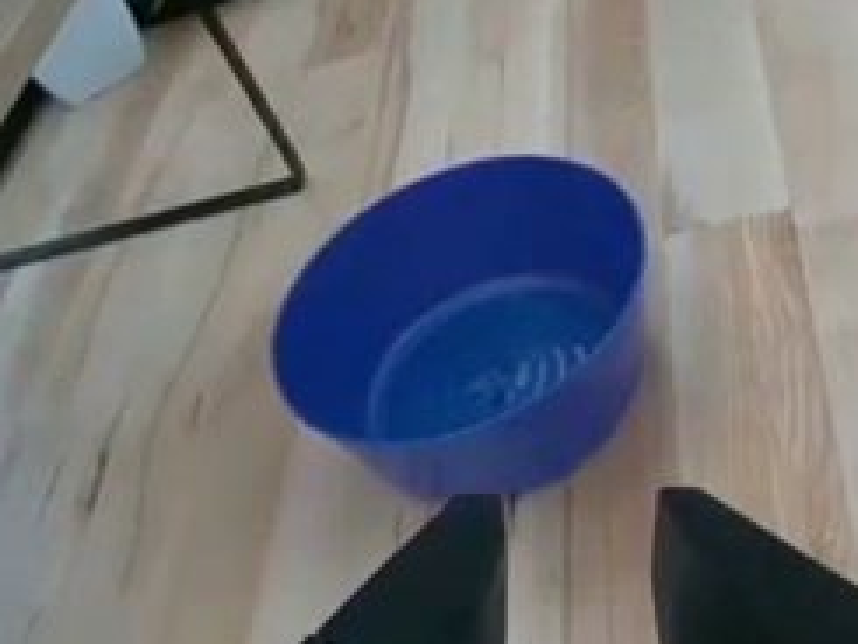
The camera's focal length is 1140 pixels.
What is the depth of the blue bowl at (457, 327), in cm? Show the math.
Actual size: about 11.7 cm
Edges: (278, 327), (642, 327)
Size in the image = 642 - 278 = 364 px
Distance = focal length * actual size / size in the image = 1140 * 11.7 / 364 = 36.6 cm
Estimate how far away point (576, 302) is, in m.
0.387
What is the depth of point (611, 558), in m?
0.318
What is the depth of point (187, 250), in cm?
50.6
